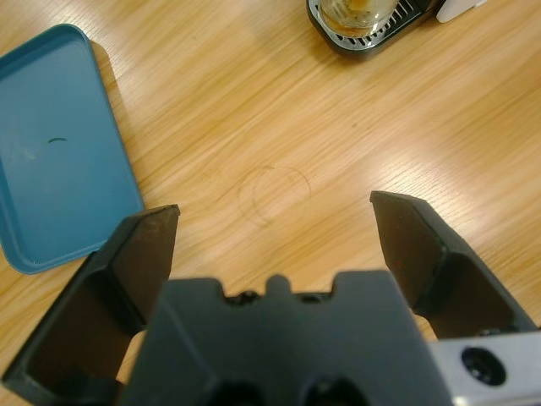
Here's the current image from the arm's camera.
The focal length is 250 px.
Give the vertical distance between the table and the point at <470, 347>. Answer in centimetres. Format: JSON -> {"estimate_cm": 19.3}
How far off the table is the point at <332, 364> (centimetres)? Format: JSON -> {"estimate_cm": 20.0}
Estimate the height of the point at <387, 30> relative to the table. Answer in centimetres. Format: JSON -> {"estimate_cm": 2.3}
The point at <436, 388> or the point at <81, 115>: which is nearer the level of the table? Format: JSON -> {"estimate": "point at <81, 115>"}
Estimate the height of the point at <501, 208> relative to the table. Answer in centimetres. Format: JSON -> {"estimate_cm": 0.0}
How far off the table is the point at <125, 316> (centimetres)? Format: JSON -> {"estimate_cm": 16.7}
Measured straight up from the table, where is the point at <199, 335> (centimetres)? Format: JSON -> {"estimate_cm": 19.7}
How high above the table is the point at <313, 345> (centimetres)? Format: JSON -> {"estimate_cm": 19.8}
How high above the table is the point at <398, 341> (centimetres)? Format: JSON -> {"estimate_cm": 19.7}
